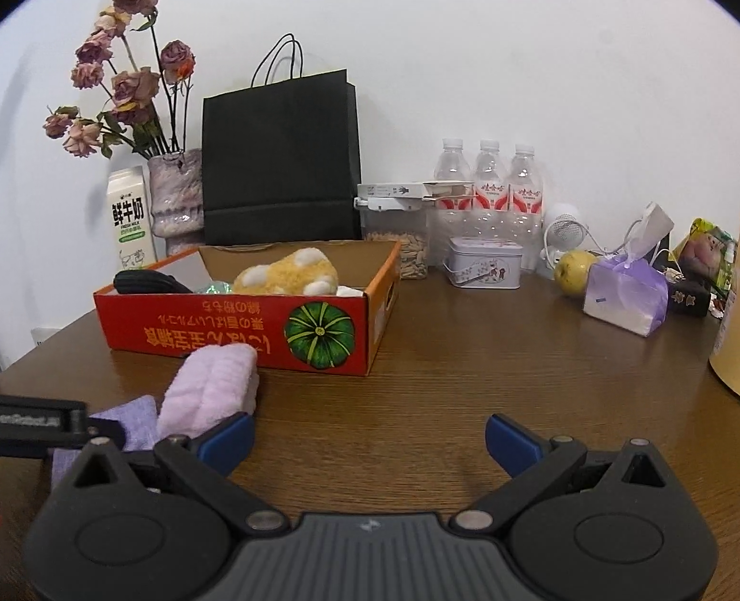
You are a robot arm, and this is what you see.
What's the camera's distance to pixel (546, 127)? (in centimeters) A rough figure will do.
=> 52 centimeters
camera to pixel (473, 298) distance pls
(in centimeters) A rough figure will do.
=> 46 centimeters
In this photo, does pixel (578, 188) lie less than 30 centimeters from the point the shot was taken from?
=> no
